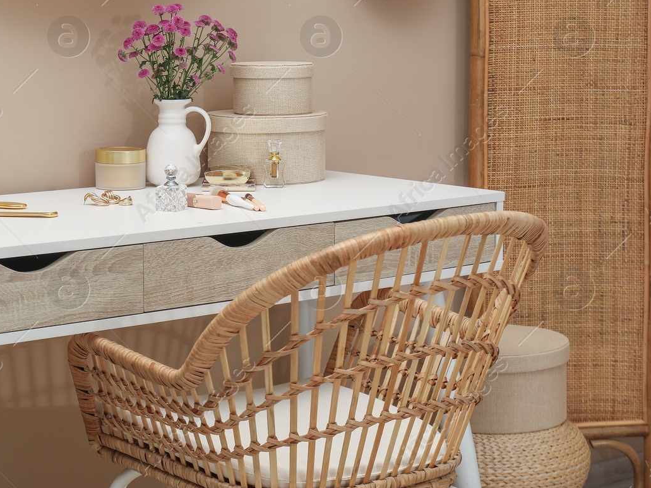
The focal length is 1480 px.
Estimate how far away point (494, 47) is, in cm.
333.7
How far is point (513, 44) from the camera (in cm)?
333.7
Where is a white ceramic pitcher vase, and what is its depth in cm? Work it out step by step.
Location: (175, 144)
Endpoints: (163, 183), (181, 100)
Apparent span = sqrt((181 - 163)^2 + (183 - 100)^2) = 85 px
Actual span: about 16.4 cm
Depth = focal length * actual span / apparent span = 1480 * 16.4 / 85 = 285.6 cm
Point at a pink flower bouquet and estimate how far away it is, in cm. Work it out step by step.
Location: (178, 52)
Endpoints: (119, 55), (237, 48)
Apparent span = sqrt((237 - 119)^2 + (55 - 48)^2) = 118 px
Actual span: about 23.3 cm
Depth = focal length * actual span / apparent span = 1480 * 23.3 / 118 = 292.2 cm
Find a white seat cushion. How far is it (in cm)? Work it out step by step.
Location: (319, 444)
Endpoints: (198, 437), (442, 444)
Apparent span = sqrt((442 - 198)^2 + (444 - 437)^2) = 244 px
Actual span: about 40.1 cm
Depth = focal length * actual span / apparent span = 1480 * 40.1 / 244 = 243.2 cm
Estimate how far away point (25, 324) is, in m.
2.322
